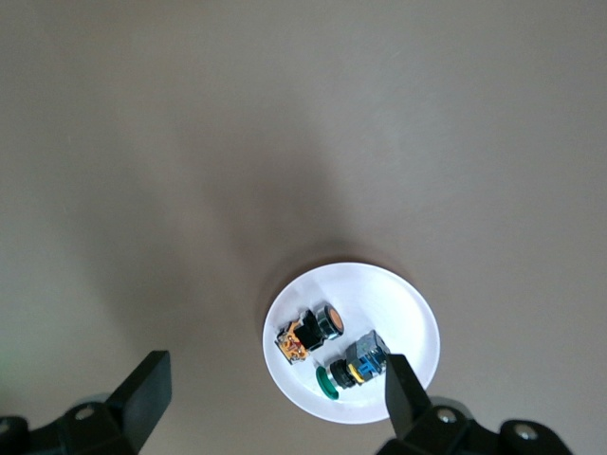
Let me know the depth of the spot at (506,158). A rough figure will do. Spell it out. three hundred fifty millimetres
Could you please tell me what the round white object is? It is a plate.
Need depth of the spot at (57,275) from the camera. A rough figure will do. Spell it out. four hundred twenty-four millimetres
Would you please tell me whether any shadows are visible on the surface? Yes, there are.
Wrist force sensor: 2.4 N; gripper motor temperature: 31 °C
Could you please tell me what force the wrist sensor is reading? It reads 2.4 N.
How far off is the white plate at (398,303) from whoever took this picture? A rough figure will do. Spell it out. three hundred eighty-one millimetres
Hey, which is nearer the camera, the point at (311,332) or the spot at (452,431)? the spot at (452,431)
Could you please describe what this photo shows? A round white plate holding two small, colourful objects with dark parts sits on a plain greyish-beige surface. Two black gripper fingers reach in from the bottom corners, and soft shadows fall across the surface.
